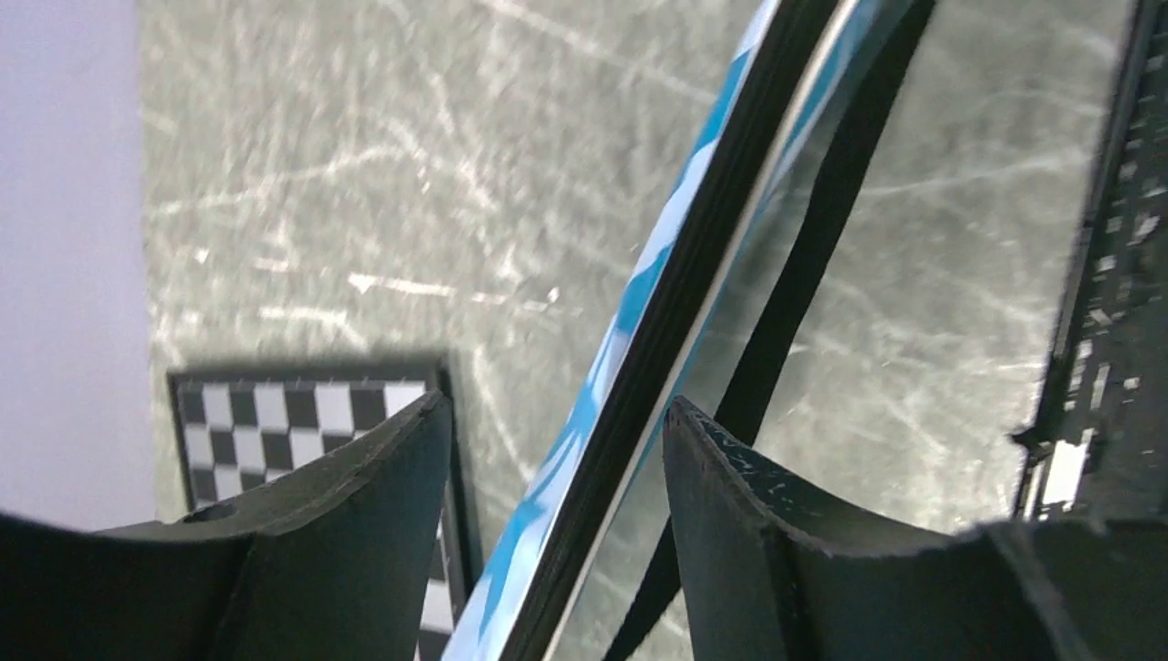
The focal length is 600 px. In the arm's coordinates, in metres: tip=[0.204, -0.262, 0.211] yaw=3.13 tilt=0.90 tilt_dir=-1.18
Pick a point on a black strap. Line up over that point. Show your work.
Black strap: pixel (744, 405)
Where the gripper would land: (734, 341)
Error right in the picture: about 0.006 m
Error up in the picture: about -0.036 m
Picture right, in the arm's axes = (cos(yaw), sin(yaw)) = (cos(3.13), sin(3.13)) = (-1.000, 0.012)
Picture up, in the arm's axes = (-sin(yaw), cos(yaw)) = (-0.012, -1.000)
Move = error right * picture right + error up * picture up = 0.006 * (-1.000, 0.012) + (-0.036) * (-0.012, -1.000) = (-0.006, 0.036) m
New position = tip + move = (0.204, -0.262) + (-0.006, 0.036) = (0.198, -0.226) m
Length of the move = sqrt((-0.006)^2 + 0.036^2) = 0.036 m
Lined up before moving (within 0.02 m)? 0.036 >= 0.02, so no
